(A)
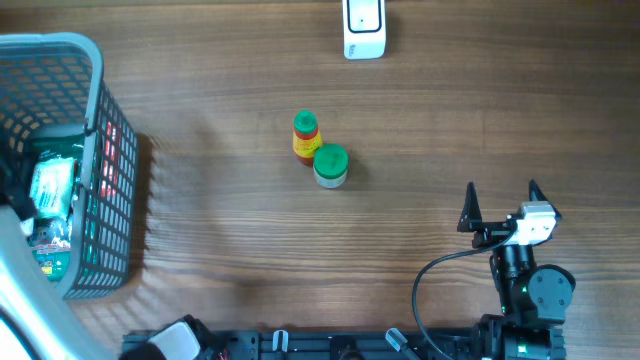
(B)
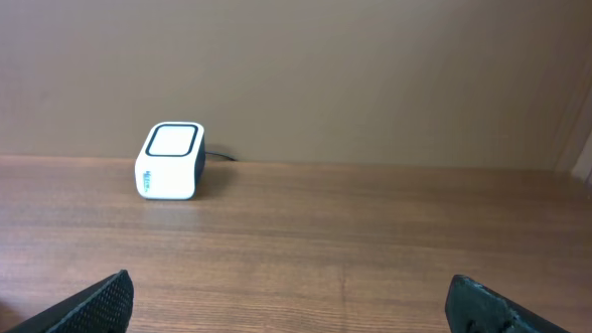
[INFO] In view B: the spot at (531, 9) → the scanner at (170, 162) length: 63 cm
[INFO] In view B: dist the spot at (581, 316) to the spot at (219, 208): 43 cm
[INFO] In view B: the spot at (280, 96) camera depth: 60 cm
